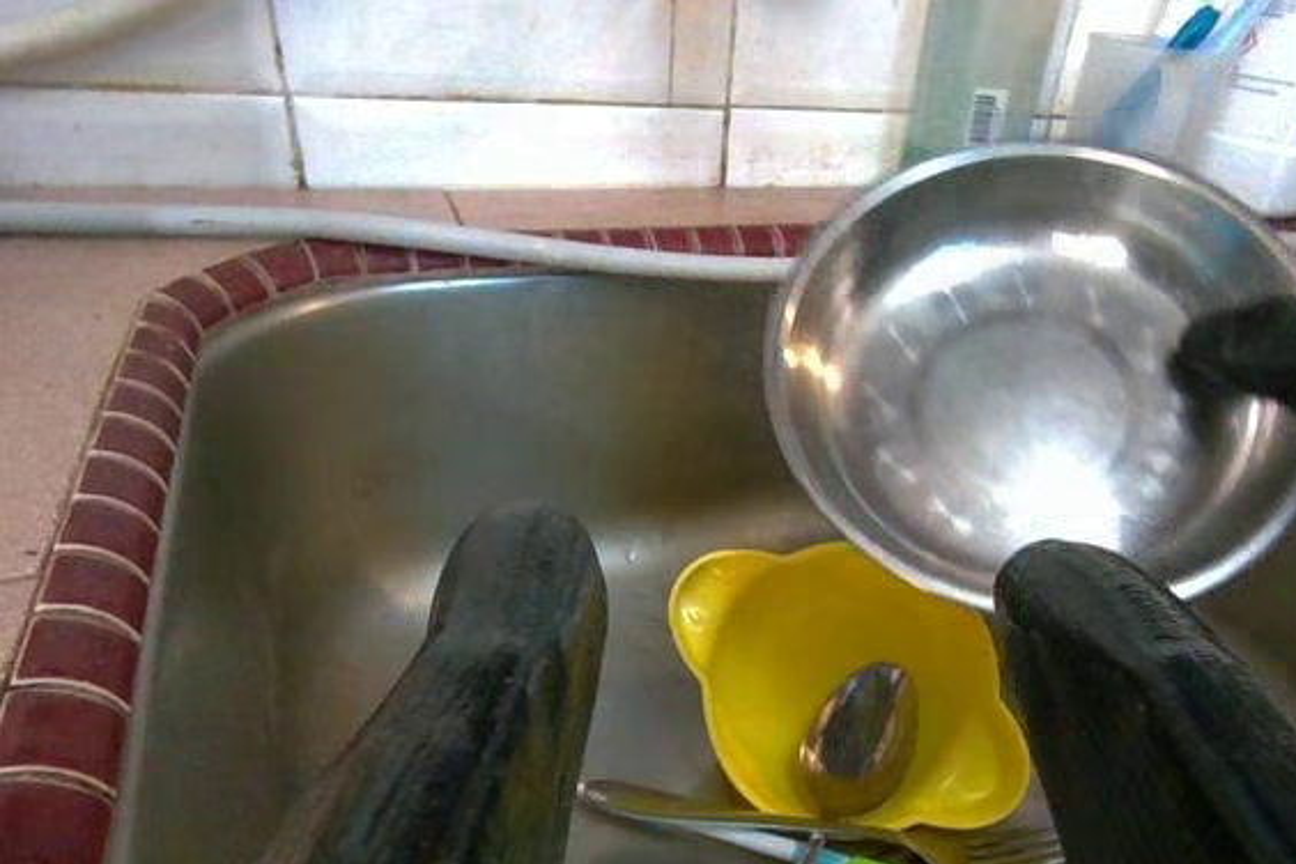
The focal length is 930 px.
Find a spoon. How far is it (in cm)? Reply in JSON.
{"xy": [855, 757], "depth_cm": 33.5}
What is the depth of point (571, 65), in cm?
40.4
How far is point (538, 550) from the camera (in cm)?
9.0
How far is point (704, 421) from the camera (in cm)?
42.0
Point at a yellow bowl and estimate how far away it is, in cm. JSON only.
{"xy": [773, 630], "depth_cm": 34.1}
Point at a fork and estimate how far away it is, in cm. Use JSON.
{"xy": [982, 855], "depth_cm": 32.7}
